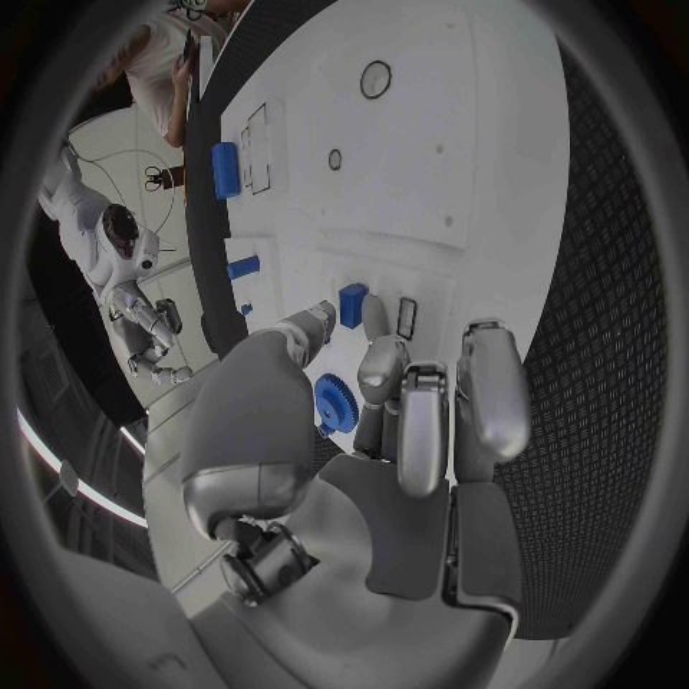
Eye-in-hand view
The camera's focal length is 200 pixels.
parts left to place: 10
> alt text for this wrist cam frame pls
Fisheye view of a robot hand reaching over a work surface with several parts on it, with another robot and a person off to the side.
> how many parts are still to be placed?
There are 10 parts left to place.
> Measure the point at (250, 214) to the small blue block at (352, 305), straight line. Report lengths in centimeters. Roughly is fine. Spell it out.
nineteen centimetres
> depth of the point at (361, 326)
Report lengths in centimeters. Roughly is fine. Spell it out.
sixteen centimetres
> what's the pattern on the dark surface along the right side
It has a repeating raised tread pattern made of groups of short lines.
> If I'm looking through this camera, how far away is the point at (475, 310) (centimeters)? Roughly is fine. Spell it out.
ten centimetres
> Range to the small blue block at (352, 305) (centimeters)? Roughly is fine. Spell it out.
thirteen centimetres
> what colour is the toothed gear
The gear is blue.
